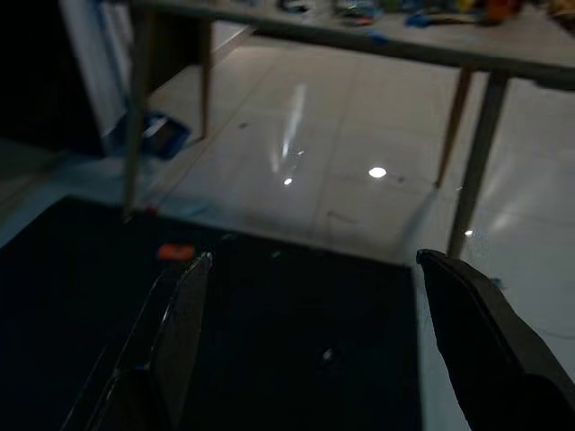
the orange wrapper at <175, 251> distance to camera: 1.102m
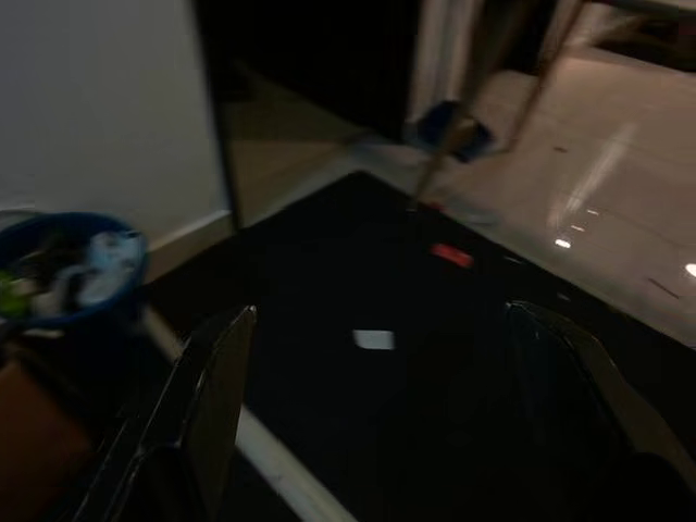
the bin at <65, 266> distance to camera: 0.859m
